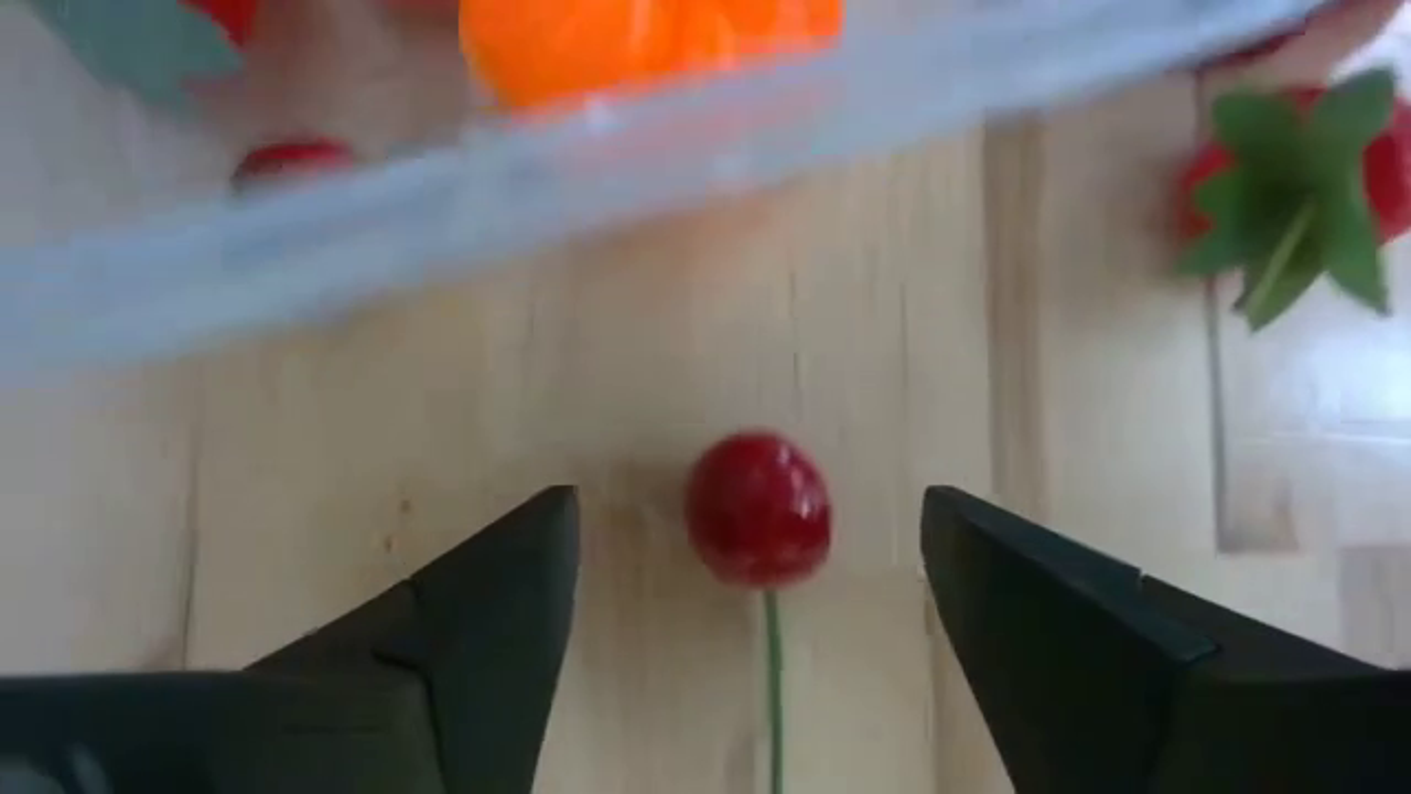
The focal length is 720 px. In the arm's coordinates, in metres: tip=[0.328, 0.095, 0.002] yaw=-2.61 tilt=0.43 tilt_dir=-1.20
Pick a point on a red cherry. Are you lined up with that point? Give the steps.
Red cherry: pixel (759, 508)
Going straight down, the gripper lands at: (772, 516)
Error right in the picture ≈ -0.003 m
Error up in the picture ≈ 0.002 m
Picture right, in the arm's axes = (cos(yaw), sin(yaw)) = (cos(-2.61), sin(-2.61)) = (-0.862, -0.507)
Picture up, in the arm's axes = (-sin(yaw), cos(yaw)) = (0.507, -0.862)
Move = error right * picture right + error up * picture up = -0.003 * (-0.862, -0.507) + 0.002 * (0.507, -0.862) = (0.004, 0.000) m
New position = tip + move = (0.328, 0.095) + (0.004, 0.000) = (0.332, 0.095) m
Distance to move = sqrt(0.004^2 + 0.000^2) = 0.004 m
Lined up (within 0.02 m)? 0.004 < 0.02, so yes
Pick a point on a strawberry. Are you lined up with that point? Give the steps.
Strawberry: pixel (1301, 179)
Going straight down, the gripper lands at: (772, 516)
Error right in the picture ≈ 0.076 m
Error up in the picture ≈ 0.050 m
Picture right, in the arm's axes = (cos(yaw), sin(yaw)) = (cos(-2.61), sin(-2.61)) = (-0.862, -0.507)
Picture up, in the arm's axes = (-sin(yaw), cos(yaw)) = (0.507, -0.862)
Move = error right * picture right + error up * picture up = 0.076 * (-0.862, -0.507) + 0.050 * (0.507, -0.862) = (-0.040, -0.082) m
New position = tip + move = (0.328, 0.095) + (-0.040, -0.082) = (0.288, 0.013) m
Distance to move = sqrt((-0.040)^2 + (-0.082)^2) = 0.091 m
Lined up (within 0.02 m)? 0.091 >= 0.02, so no
